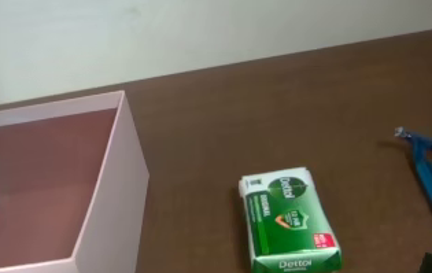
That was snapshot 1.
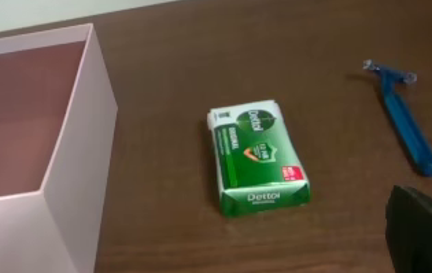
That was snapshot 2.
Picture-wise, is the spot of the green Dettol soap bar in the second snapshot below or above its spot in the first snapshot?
Above.
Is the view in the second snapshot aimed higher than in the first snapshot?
No.
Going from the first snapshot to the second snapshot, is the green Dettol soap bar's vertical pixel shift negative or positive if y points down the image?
Negative.
